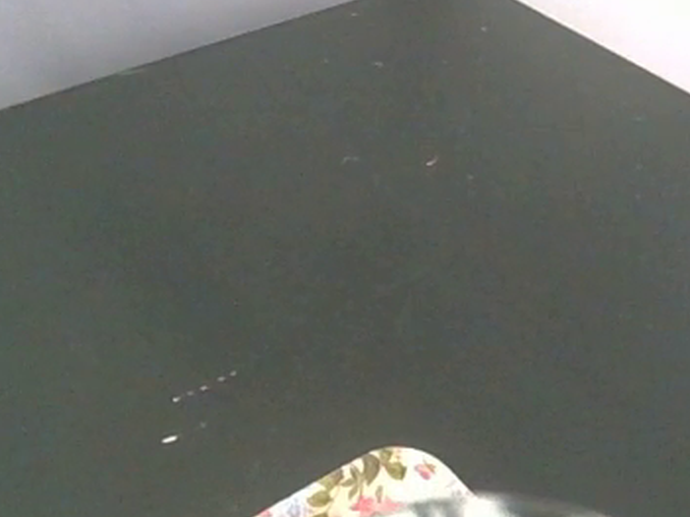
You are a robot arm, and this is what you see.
Point <504, 474> is how far from the camera?
A) 84 mm
B) 656 mm
C) 167 mm
D) 331 mm
Answer: D
How far is point <254, 437> from where the picture was taken?
A) 494 mm
B) 348 mm
C) 173 mm
D) 245 mm
Answer: B
In terms of distance to the camera, which is greater: point <655, 199> or point <378, 57>?
A) point <655, 199>
B) point <378, 57>
Answer: B
